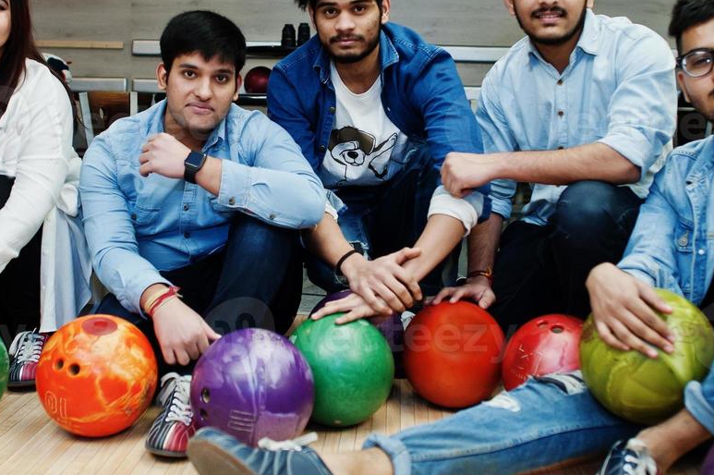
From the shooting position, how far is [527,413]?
5.22 ft

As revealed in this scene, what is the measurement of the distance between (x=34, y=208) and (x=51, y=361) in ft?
1.52

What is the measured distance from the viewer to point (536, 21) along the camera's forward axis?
7.21 feet

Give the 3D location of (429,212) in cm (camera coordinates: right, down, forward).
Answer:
(18, -7, 221)

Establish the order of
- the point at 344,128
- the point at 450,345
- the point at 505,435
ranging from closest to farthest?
the point at 505,435 → the point at 450,345 → the point at 344,128

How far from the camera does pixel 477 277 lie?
2216 mm

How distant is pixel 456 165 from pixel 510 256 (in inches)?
18.1

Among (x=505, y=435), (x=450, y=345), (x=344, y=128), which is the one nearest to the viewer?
(x=505, y=435)

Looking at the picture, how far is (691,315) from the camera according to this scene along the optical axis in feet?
5.21

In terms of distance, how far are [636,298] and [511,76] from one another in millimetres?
981

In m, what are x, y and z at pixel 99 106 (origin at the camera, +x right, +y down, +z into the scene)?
(-1.81, -0.92, 6.01)

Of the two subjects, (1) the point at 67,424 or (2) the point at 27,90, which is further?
(2) the point at 27,90

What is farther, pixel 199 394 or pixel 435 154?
pixel 435 154

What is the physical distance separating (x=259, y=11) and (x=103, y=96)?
131 centimetres

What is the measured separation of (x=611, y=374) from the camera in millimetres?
1572

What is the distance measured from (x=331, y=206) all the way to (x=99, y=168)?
24.1 inches

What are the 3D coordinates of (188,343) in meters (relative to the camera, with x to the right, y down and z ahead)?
(-0.35, 0.22, 1.82)

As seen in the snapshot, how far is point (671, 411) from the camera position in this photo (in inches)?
62.1

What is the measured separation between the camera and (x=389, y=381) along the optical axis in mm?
1909

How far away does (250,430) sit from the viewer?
165cm

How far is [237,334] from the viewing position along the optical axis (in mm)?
1715

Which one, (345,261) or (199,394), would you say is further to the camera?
(345,261)

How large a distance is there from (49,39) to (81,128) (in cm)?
275
